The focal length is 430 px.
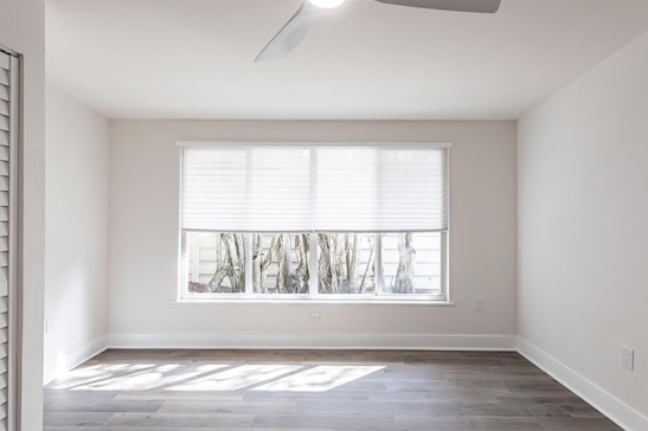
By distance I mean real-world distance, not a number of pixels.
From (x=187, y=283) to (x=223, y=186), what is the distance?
110 centimetres

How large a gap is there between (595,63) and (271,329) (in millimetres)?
3551

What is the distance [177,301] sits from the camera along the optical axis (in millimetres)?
4391

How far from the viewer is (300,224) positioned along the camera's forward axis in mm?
4395

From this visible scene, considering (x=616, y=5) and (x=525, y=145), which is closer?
(x=616, y=5)

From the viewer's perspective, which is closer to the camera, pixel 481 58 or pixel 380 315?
pixel 481 58

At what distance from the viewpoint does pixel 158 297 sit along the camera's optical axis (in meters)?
4.38

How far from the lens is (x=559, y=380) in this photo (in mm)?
3404

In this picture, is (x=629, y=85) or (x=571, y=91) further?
(x=571, y=91)

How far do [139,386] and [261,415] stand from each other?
1.14m

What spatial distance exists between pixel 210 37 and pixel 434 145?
2.56 metres

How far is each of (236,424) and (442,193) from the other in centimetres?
292

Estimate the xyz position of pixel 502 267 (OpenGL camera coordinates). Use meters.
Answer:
(1.83, -0.53, -4.35)

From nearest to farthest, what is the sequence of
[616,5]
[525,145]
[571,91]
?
[616,5] → [571,91] → [525,145]

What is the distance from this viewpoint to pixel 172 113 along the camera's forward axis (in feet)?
13.7

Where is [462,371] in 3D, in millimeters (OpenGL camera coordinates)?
(1193, -1342, -3657)

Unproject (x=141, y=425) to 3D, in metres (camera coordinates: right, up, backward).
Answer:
(-1.14, -1.31, -2.66)

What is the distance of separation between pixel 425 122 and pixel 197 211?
8.25ft

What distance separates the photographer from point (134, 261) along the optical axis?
4.39m

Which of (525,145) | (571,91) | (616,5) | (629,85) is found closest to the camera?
(616,5)

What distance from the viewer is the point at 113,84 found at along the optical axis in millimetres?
3381

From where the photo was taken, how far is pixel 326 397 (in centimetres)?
309

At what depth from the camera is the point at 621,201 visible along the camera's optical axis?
2.70 metres
